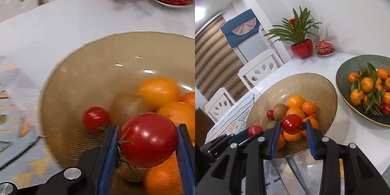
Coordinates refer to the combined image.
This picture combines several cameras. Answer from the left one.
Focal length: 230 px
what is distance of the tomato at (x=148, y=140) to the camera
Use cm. 10.6 cm
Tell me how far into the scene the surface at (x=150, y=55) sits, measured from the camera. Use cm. 33.5 cm
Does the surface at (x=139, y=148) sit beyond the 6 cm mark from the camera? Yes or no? Yes
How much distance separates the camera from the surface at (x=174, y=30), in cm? 48.3 cm
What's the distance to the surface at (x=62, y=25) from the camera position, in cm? 51.2 cm
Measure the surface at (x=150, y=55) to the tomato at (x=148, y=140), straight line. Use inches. 9.9 in
